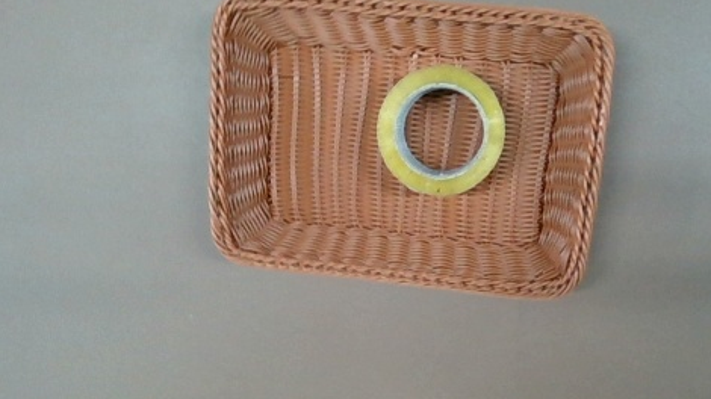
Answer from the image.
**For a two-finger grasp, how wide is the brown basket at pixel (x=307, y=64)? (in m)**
0.244 m

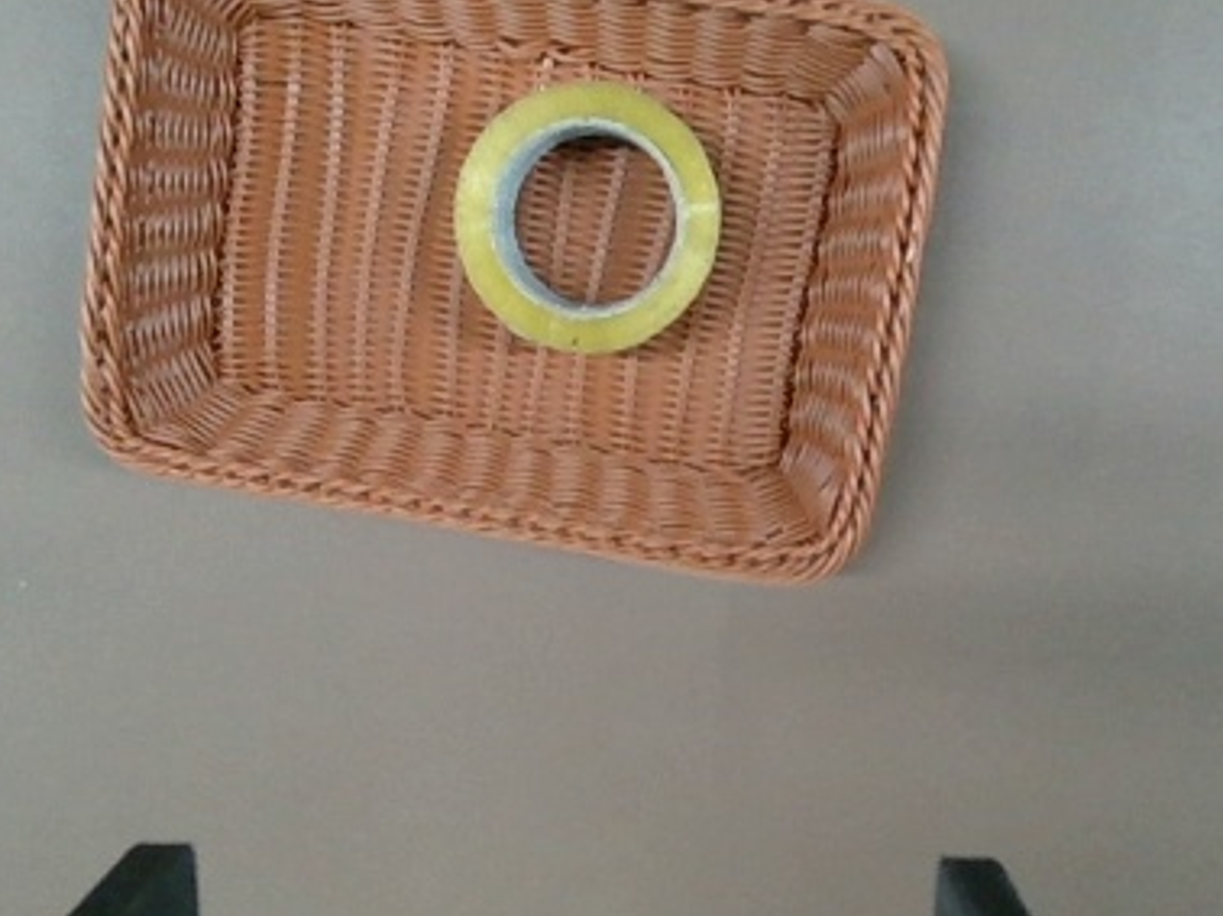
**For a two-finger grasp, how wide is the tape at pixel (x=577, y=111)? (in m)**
0.112 m

